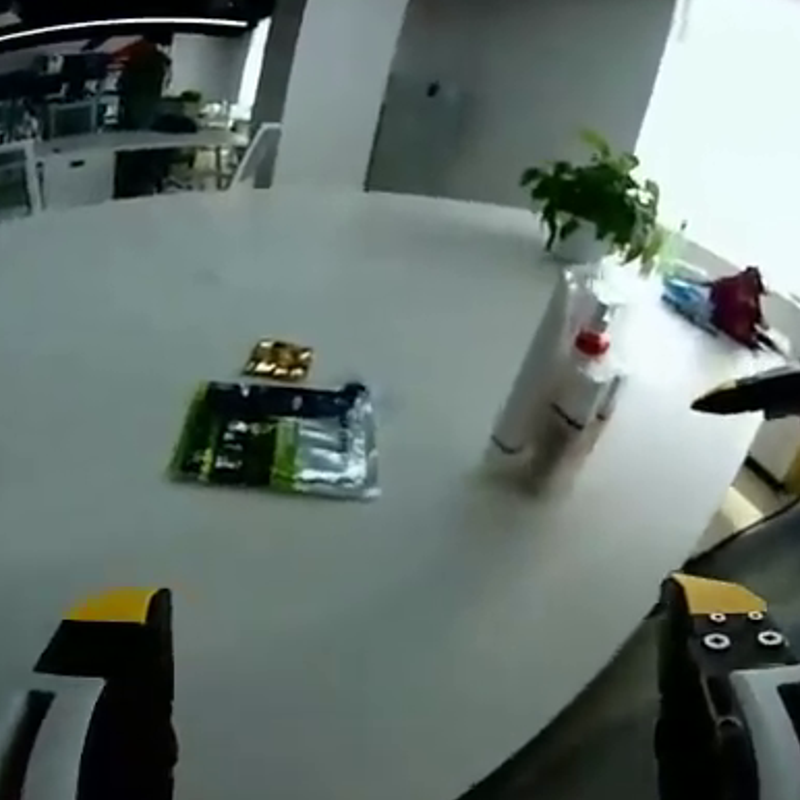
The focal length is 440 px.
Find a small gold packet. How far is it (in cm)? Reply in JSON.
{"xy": [280, 357], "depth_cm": 43.4}
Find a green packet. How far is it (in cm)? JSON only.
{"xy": [272, 436], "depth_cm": 34.0}
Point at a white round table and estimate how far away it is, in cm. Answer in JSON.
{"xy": [154, 305], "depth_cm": 46.9}
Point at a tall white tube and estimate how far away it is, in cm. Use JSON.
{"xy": [531, 363], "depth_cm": 30.1}
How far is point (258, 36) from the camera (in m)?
3.962
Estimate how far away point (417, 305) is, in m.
0.613
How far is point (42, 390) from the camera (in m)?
0.308
